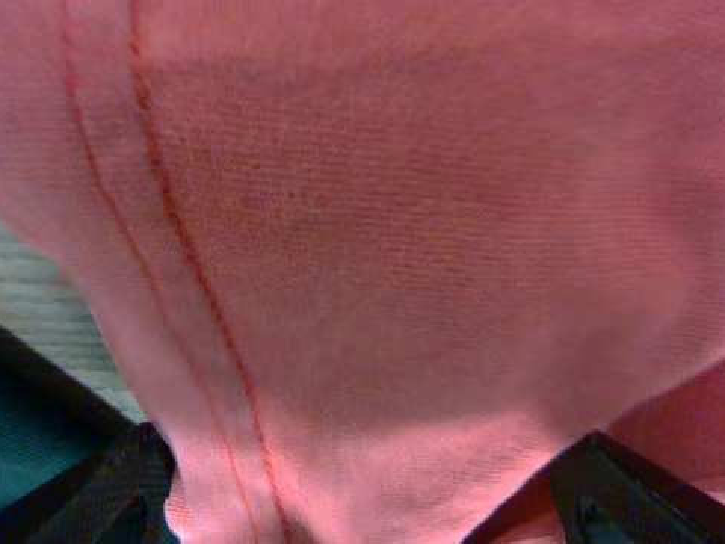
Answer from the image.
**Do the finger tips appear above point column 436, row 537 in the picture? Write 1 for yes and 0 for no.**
1.

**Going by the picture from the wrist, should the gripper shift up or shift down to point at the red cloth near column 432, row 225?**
Up.

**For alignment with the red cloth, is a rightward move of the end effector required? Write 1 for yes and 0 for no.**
1

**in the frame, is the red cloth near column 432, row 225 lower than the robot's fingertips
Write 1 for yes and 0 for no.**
0.

